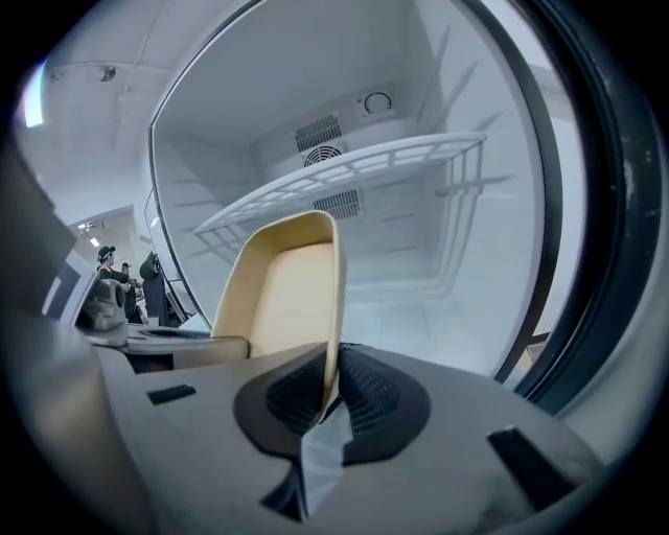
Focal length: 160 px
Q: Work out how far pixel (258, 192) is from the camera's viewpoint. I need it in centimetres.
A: 13.2 centimetres
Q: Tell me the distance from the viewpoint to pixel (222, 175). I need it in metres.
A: 0.235 metres
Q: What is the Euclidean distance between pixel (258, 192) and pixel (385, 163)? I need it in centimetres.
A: 12.3 centimetres
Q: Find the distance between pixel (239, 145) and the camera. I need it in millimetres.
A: 261 millimetres
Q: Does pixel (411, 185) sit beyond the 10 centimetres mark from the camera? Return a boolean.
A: true
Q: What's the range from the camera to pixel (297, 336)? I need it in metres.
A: 0.133 metres
